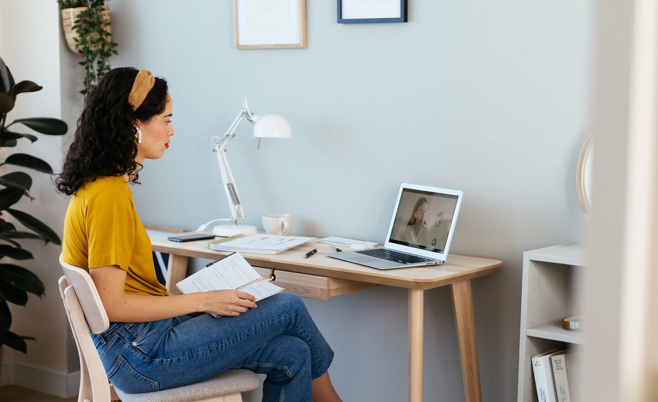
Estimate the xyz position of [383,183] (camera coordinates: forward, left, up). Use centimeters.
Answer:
(233, -20, 6)

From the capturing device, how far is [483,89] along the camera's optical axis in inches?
82.4

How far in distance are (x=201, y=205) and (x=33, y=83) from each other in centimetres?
86

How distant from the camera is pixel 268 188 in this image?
2.64 meters

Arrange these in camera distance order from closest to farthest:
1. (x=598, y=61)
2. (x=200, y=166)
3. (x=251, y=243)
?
(x=598, y=61)
(x=251, y=243)
(x=200, y=166)

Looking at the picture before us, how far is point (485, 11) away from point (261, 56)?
96cm

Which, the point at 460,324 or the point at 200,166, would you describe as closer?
the point at 460,324

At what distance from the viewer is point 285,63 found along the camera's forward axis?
8.32ft

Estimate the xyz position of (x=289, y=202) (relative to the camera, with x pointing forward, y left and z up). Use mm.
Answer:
(2594, 164, -5)

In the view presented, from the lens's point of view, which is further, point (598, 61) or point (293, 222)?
point (293, 222)

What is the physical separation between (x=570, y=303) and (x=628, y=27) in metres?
1.83

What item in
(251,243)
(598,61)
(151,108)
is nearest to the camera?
(598,61)

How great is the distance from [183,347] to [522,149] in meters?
1.22

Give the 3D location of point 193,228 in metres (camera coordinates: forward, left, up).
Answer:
(2.89, 0.63, -0.13)

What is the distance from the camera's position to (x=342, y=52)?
239 cm

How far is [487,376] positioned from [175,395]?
1.12 meters

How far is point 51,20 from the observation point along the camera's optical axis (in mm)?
2873

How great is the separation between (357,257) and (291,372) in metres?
0.48

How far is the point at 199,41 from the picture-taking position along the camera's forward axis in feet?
9.07

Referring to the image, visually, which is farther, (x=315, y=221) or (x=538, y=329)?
(x=315, y=221)

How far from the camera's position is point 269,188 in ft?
8.66

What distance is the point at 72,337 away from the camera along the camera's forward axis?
296 centimetres

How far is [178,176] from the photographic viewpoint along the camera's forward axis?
9.54 feet
